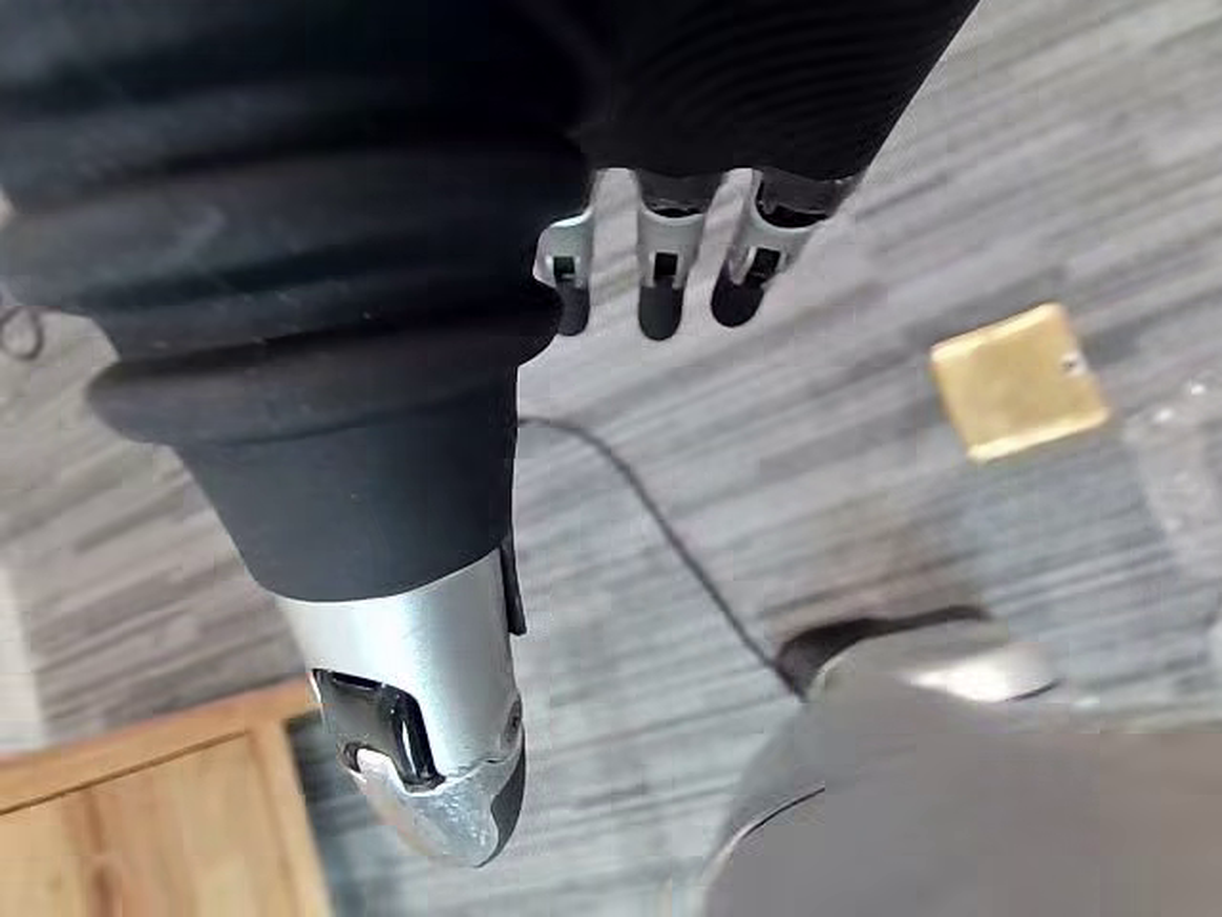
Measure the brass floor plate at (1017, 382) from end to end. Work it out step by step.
Real size ~ 11.5 cm
Endpoints: (995, 323), (1040, 443)
Size in pixels = sqrt((1040 - 995)**2 + (443 - 323)**2) = 128 px
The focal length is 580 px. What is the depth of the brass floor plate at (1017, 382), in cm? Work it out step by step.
Distance from the camera = focal length * real size / size in pixels = 580 * 11.5 / 128 = 52.1 cm
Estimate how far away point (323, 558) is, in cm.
6.0
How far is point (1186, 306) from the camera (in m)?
0.492
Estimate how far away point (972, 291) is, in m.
0.542
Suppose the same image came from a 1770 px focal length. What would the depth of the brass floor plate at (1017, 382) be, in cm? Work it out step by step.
Distance from the camera = focal length * real size / size in pixels = 1770 * 11.5 / 128 = 159.0 cm
